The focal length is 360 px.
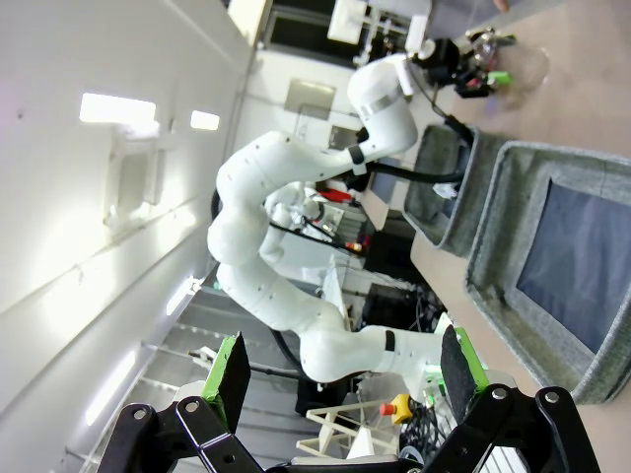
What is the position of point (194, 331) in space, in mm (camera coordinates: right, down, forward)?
(-1397, 1015, 4070)

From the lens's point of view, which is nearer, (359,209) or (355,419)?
(359,209)

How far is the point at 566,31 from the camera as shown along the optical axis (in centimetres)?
38.0

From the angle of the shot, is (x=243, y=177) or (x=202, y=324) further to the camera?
(x=202, y=324)

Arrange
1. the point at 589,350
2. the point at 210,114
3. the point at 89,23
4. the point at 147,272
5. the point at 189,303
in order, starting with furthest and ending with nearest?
the point at 189,303, the point at 210,114, the point at 147,272, the point at 89,23, the point at 589,350

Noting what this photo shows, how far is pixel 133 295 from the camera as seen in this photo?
10.053 ft

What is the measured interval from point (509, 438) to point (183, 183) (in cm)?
412.5

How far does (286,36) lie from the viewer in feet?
15.80

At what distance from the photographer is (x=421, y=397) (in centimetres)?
84.1

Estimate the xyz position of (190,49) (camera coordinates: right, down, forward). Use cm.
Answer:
(-120.4, -194.0, 308.1)

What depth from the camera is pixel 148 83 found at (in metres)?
2.52

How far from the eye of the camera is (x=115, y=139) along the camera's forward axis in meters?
2.27

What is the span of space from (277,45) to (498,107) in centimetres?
515.2

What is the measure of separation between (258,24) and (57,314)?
463.3cm

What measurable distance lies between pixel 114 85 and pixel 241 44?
2.96m

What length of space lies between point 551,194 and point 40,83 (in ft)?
6.90

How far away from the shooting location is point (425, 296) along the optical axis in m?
2.60

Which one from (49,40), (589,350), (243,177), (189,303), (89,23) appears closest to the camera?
(589,350)

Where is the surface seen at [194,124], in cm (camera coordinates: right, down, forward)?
(-130.7, -134.6, 373.0)

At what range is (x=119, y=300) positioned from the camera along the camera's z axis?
280.9cm

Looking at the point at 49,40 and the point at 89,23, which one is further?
the point at 89,23

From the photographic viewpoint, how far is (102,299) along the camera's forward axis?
243.5cm

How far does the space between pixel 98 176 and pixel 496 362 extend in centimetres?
249.2
